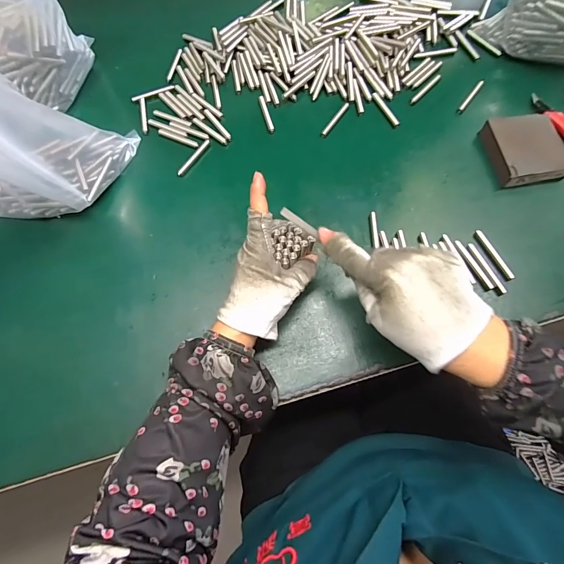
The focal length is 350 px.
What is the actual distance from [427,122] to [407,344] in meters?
0.31

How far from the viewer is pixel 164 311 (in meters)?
0.38

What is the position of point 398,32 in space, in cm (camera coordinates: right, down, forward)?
(16.5, -35.4, 45.5)

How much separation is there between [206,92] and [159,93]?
6.5 cm

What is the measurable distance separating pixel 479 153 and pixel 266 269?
307 mm

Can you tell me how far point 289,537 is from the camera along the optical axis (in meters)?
0.26

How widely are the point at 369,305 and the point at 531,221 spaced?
0.25m

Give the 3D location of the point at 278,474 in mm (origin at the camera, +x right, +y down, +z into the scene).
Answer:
(-3, 215, 431)

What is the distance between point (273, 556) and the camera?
24.7 centimetres

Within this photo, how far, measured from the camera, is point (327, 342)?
0.35 m

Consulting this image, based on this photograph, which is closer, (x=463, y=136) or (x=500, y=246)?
(x=500, y=246)

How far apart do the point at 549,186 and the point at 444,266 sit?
0.824 ft

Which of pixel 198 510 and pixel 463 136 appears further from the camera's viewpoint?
pixel 463 136

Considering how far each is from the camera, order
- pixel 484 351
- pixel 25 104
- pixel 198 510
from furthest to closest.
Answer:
pixel 25 104
pixel 198 510
pixel 484 351

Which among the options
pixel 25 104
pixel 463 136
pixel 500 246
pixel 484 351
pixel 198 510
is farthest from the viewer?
pixel 463 136

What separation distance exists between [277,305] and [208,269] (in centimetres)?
11.2

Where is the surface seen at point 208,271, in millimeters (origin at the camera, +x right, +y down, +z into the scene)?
(-80, -14, 388)

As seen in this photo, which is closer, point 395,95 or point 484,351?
point 484,351

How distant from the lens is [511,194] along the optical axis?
0.39 m

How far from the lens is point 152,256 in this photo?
1.302ft

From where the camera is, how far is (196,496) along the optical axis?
284 mm

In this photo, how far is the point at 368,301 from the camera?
0.910 feet

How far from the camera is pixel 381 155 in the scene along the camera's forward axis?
0.41m
